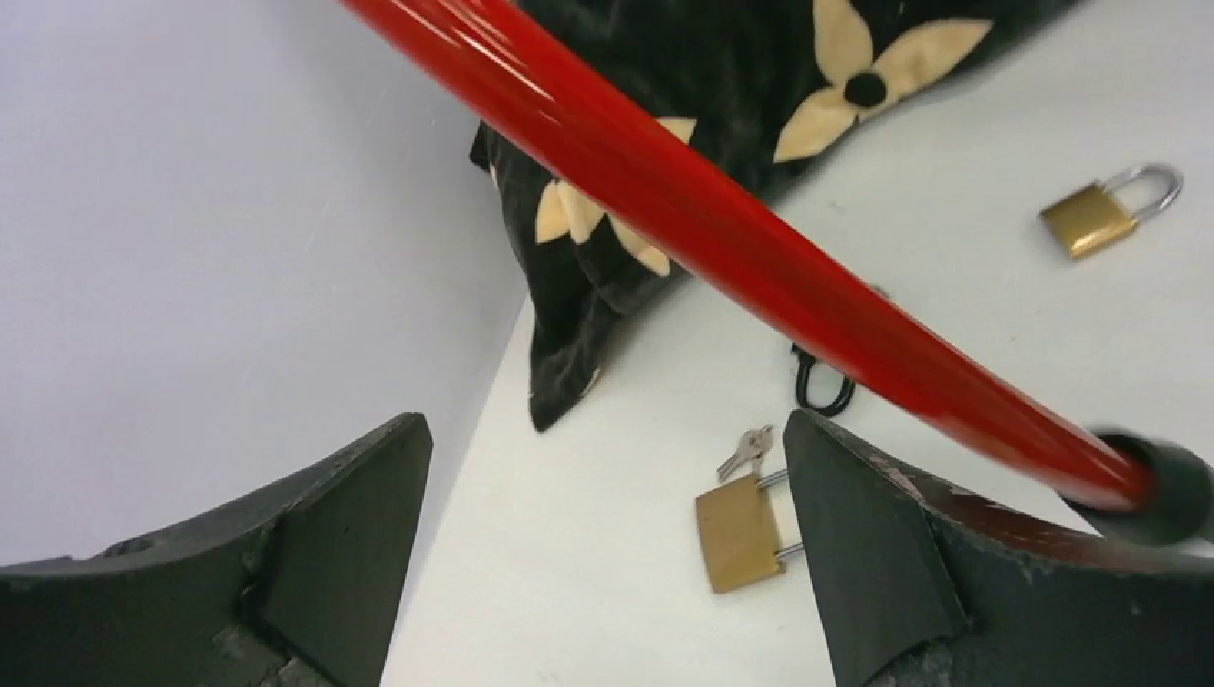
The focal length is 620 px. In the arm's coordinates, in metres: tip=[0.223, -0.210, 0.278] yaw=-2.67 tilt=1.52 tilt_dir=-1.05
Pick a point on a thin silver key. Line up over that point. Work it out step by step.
Thin silver key: at (756, 442)
Spot straight below the gripper: (996, 598)
Error right in the picture ≈ -0.116 m
Error up in the picture ≈ 0.123 m
Picture right, in the arm's axes = (cos(yaw), sin(yaw)) = (cos(-2.67), sin(-2.67)) = (-0.891, -0.454)
Picture up, in the arm's axes = (-sin(yaw), cos(yaw)) = (0.454, -0.891)
Move = error right · picture right + error up · picture up = -0.116 · (-0.891, -0.454) + 0.123 · (0.454, -0.891) = (0.159, -0.057) m
New position = tip + move = (0.223, -0.210) + (0.159, -0.057) = (0.382, -0.267) m
Distance to move = √(0.159² + (-0.057)²) = 0.169 m
Lined up before the move (within 0.02 m)? 0.169 ≥ 0.02, so no
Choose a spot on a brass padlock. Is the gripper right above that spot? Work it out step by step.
Brass padlock: at (1090, 221)
Spot straight below the gripper: (996, 598)
Error right in the picture ≈ 0.112 m
Error up in the picture ≈ 0.173 m
Picture right, in the arm's axes = (cos(yaw), sin(yaw)) = (cos(-2.67), sin(-2.67)) = (-0.891, -0.454)
Picture up, in the arm's axes = (-sin(yaw), cos(yaw)) = (0.454, -0.891)
Move = error right · picture right + error up · picture up = 0.112 · (-0.891, -0.454) + 0.173 · (0.454, -0.891) = (-0.021, -0.205) m
New position = tip + move = (0.223, -0.210) + (-0.021, -0.205) = (0.202, -0.415) m
Distance to move = √((-0.021)² + (-0.205)²) = 0.206 m
Lined up (within 0.02 m)? 0.206 ≥ 0.02, so no
